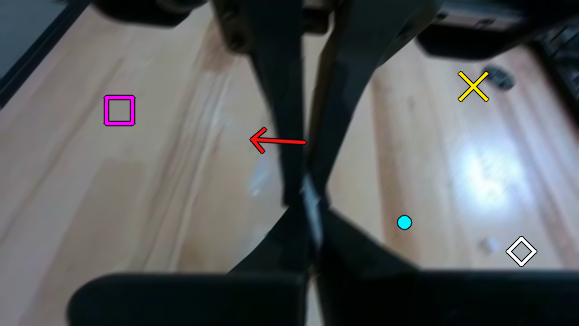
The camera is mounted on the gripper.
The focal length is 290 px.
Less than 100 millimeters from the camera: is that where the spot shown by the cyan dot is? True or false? false
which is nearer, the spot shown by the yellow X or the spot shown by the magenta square the spot shown by the magenta square
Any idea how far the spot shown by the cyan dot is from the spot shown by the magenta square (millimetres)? 319 millimeters
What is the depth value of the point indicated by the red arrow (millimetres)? 319 millimeters
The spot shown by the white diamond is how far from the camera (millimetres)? 308 millimeters
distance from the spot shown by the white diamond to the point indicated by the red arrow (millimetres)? 311 millimeters
